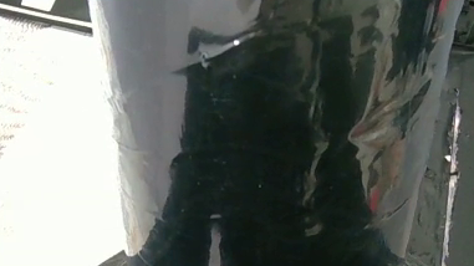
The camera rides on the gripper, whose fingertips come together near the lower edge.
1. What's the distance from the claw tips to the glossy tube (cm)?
Around 9.2 cm to the glossy tube.
